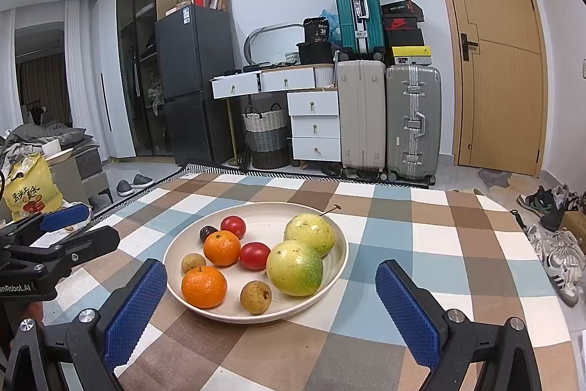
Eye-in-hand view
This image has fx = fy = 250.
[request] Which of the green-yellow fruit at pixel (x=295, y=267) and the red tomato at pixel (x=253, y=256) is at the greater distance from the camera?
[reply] It's the red tomato.
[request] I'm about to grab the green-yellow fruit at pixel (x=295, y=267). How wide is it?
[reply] About 4.8 cm across.
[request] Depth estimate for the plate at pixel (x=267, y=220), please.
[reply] Maybe 34.5 cm.
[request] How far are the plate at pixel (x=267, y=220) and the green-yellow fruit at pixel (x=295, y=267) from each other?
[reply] approx 15.0 cm
